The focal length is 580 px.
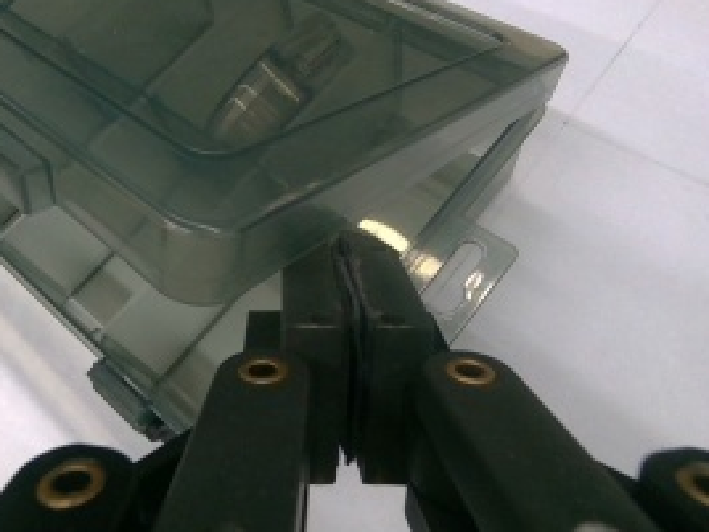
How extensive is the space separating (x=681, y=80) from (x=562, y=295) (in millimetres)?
92

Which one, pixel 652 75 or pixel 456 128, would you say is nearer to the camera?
pixel 456 128

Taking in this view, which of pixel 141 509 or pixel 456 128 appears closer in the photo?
pixel 141 509

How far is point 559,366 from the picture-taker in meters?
0.169

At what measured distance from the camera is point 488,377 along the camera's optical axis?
75 millimetres

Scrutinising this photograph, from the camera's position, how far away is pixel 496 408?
0.225 feet

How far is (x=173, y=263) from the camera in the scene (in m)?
0.093

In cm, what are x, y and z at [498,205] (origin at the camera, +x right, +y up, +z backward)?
(4.6, 2.0, -19.3)

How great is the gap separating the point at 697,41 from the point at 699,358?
0.384 ft

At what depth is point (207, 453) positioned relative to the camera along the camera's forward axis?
0.059 metres

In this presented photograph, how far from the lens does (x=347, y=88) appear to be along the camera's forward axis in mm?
167

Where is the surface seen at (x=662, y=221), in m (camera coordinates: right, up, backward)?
(0.093, 0.014, -0.186)

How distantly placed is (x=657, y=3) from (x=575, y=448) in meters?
0.217

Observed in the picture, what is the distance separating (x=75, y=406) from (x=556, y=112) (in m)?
0.189

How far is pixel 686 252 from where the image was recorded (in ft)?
0.595

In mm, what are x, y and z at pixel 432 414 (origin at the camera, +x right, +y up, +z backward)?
(9, -18, -72)

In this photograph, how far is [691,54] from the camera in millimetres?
213

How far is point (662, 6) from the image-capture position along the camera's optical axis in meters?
0.223

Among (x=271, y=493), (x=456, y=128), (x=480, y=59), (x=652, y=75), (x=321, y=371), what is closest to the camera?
(x=271, y=493)

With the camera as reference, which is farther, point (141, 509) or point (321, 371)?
point (321, 371)

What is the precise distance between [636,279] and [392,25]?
0.105 metres

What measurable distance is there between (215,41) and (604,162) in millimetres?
131

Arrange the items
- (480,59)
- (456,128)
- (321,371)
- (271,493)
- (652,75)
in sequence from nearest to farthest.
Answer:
(271,493), (321,371), (456,128), (480,59), (652,75)
